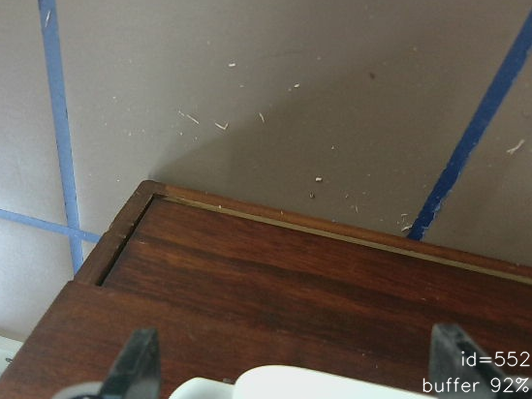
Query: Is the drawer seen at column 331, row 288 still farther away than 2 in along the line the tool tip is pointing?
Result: Yes.
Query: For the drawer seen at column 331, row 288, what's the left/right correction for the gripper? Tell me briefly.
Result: Approximately 1.0 in right.
